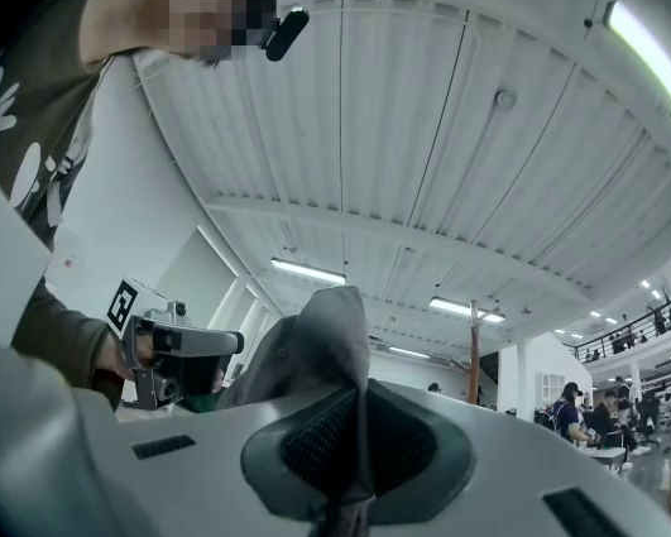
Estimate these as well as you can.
- distance from camera to the surface at <440, 278> (meters): 2.4
- distance from camera to the surface at <508, 196> (meters): 1.2
- further back: the surface at <293, 302> or the surface at <463, 282>: surface at <293, 302>
